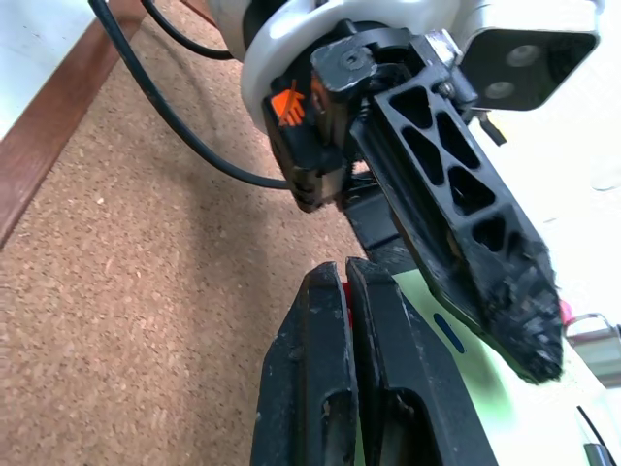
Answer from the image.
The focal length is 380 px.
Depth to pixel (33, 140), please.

14.4 centimetres

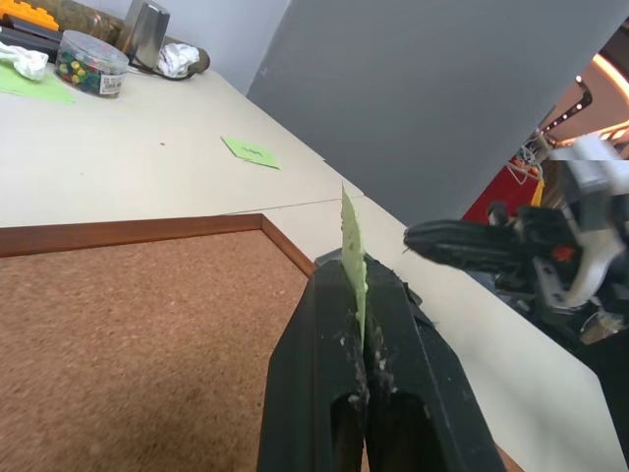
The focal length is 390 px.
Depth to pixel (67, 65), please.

37.2 centimetres

